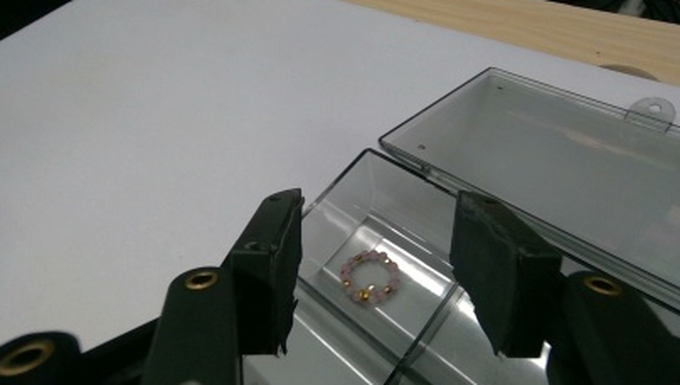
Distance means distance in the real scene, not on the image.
A straight line from the spot at pixel column 632, row 5 to the spot at pixel column 618, row 239 would be 138.8 centimetres long.
A straight line from the spot at pixel column 101, row 110 to the spot at pixel column 615, row 49 would be 39.8 centimetres long.
The distance from the camera to the spot at pixel column 618, row 239 is 16.6 centimetres.
Depth comparison of the spot at pixel column 243, row 170 and the spot at pixel column 615, row 49: the farther is the spot at pixel column 615, row 49.
The spot at pixel column 101, row 110 sits 29.7 centimetres from the camera.
In the real scene, the spot at pixel column 364, row 94 and the spot at pixel column 53, row 232 are separated by 21.9 centimetres, point to point.
Out of the spot at pixel column 632, row 5 and the spot at pixel column 53, row 232, closest to the camera is the spot at pixel column 53, row 232.
The spot at pixel column 364, row 94 sits 24.7 centimetres from the camera.
